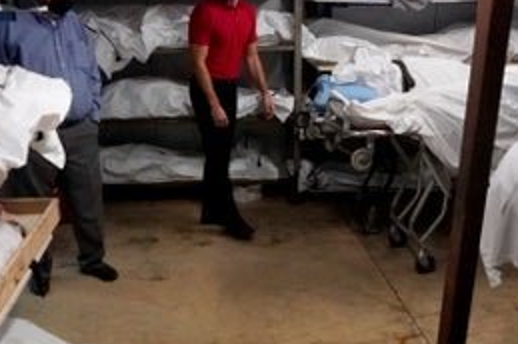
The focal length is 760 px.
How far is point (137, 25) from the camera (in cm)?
546.2
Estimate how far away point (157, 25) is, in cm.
545.3
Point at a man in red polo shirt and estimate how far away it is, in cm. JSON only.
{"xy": [219, 87], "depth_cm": 500.5}
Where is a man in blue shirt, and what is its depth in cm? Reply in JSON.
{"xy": [79, 131], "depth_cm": 413.9}
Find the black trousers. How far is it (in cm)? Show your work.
Pixel: (71, 189)
Opposite edges: (61, 127), (81, 265)
Apparent size = sqrt((81 - 61)^2 + (265 - 127)^2) = 139 px
Actual size ≈ 77.1 cm
Depth = focal length * actual size / apparent size = 760 * 77.1 / 139 = 421.6 cm
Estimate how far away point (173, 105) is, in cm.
559.7
